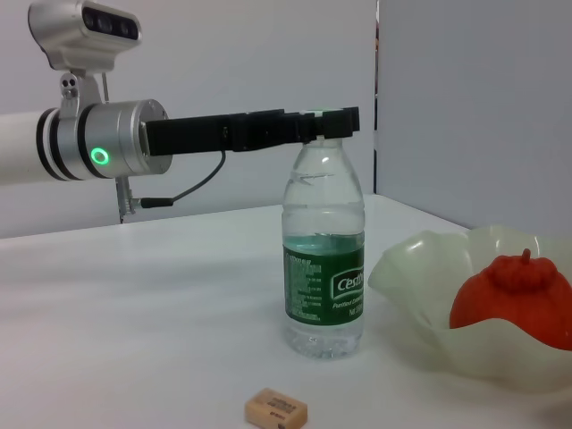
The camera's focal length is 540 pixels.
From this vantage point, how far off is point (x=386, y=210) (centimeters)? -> 80.0 centimeters
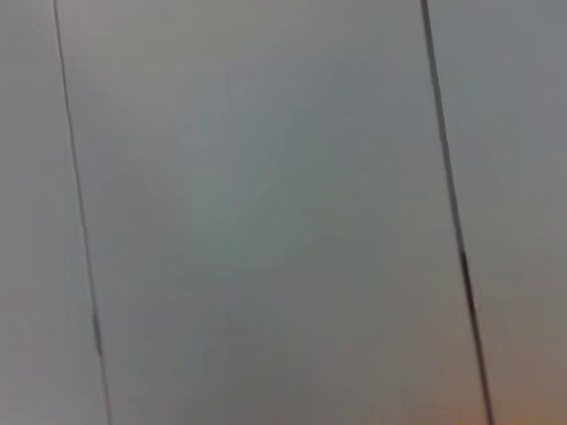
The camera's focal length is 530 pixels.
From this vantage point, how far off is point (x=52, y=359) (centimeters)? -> 61.9 centimeters
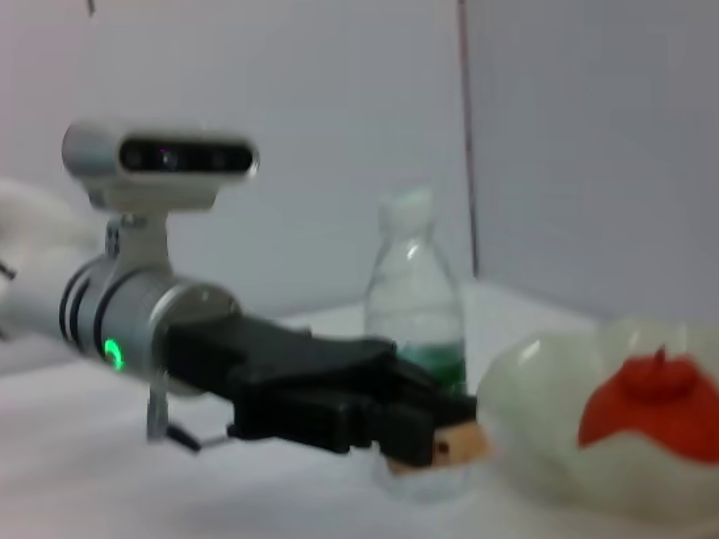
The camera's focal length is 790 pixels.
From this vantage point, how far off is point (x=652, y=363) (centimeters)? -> 46.3 centimeters
